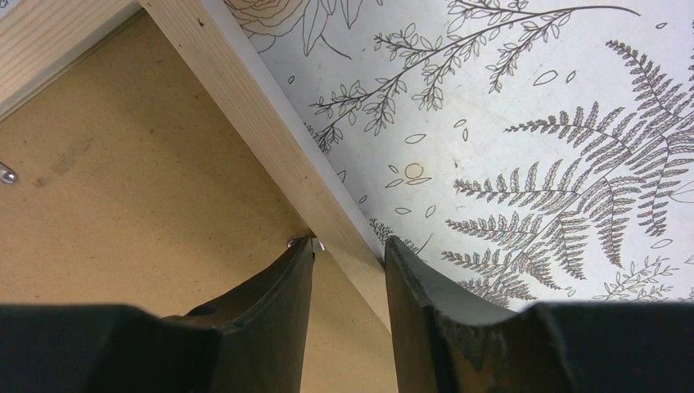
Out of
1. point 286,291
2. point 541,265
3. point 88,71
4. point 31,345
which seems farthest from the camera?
point 541,265

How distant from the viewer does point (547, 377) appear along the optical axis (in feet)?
0.10

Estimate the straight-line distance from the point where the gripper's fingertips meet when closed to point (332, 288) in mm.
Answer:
27

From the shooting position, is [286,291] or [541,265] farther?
[541,265]

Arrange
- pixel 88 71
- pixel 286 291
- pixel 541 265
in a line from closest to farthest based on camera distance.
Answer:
pixel 286 291 < pixel 88 71 < pixel 541 265

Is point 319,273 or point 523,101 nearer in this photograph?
point 523,101

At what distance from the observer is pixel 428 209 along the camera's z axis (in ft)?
0.51

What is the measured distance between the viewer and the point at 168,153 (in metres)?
0.13

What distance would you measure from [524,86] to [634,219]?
0.09 m

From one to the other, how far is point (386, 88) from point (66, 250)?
0.487 ft

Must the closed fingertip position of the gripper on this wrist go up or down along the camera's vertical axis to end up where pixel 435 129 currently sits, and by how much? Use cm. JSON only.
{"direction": "up", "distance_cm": 4.6}

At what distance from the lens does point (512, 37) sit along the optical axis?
0.12 m

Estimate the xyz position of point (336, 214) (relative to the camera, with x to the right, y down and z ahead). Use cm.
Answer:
(-0.5, 0.5, 12.9)

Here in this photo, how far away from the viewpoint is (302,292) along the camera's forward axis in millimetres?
114

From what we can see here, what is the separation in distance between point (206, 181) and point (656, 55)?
0.561 feet

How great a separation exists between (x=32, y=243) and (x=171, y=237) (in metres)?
0.06

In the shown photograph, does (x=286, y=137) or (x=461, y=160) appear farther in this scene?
(x=461, y=160)

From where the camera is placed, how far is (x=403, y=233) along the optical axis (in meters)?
0.16

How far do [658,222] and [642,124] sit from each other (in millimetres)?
54

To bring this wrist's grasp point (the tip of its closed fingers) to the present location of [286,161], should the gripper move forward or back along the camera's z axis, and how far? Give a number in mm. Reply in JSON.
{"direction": "back", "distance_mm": 32}

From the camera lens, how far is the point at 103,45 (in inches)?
4.32

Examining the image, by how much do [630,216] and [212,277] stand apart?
0.630 feet

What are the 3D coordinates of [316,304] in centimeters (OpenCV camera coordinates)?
(-1.6, 4.9, 16.8)

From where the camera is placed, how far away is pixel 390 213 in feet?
0.51

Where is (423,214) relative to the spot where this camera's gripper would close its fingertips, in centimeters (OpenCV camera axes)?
(3.3, -1.2, 0.8)

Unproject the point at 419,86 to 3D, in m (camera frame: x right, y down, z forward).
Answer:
(0.025, -0.042, 0.129)

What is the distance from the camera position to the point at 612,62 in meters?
0.13
